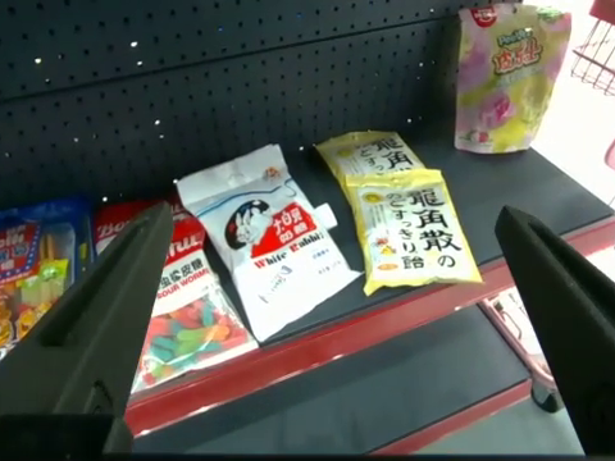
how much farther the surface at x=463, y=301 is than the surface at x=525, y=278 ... 39.0cm
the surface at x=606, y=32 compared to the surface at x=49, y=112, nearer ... The surface at x=49, y=112
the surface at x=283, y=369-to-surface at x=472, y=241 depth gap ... 8.3cm
